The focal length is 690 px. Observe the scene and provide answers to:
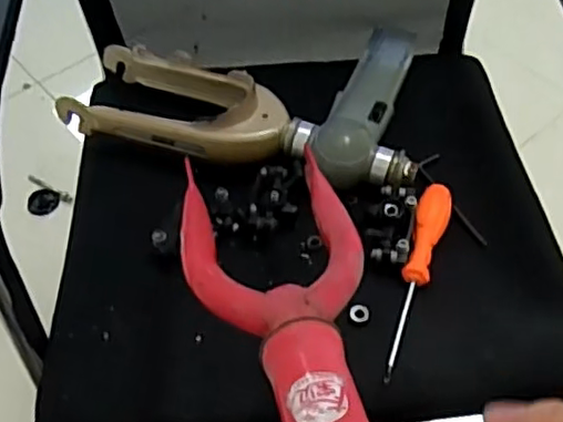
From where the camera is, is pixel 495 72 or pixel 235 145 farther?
pixel 495 72

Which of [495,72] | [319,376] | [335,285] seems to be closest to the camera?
[319,376]

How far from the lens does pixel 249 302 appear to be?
42.4 cm

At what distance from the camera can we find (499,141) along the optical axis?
0.737 meters

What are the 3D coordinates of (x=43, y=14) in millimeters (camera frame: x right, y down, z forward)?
(-499, -412, 1481)

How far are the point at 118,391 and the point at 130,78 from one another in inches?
14.56

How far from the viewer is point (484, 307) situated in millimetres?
611

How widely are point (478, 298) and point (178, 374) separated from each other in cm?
27.2

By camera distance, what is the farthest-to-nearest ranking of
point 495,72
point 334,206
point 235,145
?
point 495,72 → point 235,145 → point 334,206

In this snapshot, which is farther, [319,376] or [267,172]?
[267,172]

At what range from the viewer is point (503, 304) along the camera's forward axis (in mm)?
610

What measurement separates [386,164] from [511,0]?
789mm

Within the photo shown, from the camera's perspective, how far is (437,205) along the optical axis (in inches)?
25.21

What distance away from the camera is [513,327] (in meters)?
0.597

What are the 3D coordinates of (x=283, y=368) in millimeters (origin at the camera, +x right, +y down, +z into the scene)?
(1, 85, 374)

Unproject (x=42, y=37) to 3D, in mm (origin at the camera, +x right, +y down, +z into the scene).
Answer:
(-510, -372, 1507)

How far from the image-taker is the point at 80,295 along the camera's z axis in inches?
24.58

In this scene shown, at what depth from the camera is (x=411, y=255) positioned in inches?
24.39

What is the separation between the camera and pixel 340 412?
334mm

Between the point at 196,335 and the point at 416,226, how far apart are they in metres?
0.220

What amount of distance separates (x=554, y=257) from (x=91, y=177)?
0.463 m

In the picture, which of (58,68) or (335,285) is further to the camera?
(58,68)

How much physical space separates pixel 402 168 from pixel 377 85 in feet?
0.385
